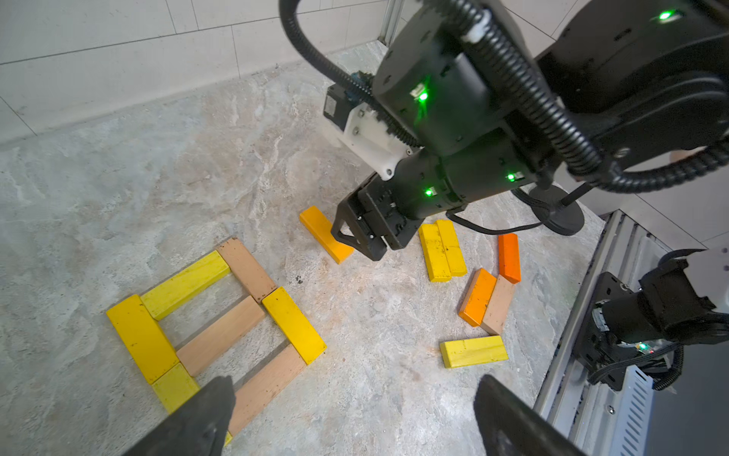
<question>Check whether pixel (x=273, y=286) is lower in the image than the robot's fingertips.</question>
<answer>no</answer>
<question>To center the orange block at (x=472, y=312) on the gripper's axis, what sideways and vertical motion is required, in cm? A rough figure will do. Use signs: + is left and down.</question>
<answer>(-17, 16)</answer>
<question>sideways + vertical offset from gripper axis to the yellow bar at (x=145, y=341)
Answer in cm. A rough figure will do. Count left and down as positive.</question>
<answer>(21, 12)</answer>
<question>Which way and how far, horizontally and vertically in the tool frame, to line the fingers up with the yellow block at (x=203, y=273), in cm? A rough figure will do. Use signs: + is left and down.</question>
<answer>(18, 8)</answer>
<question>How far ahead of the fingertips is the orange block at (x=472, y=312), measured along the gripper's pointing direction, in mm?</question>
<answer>215</answer>
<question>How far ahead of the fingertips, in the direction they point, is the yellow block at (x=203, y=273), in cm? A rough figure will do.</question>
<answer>19</answer>
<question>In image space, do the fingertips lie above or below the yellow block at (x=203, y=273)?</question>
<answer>below</answer>
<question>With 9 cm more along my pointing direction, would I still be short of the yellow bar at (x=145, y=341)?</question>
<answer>yes</answer>
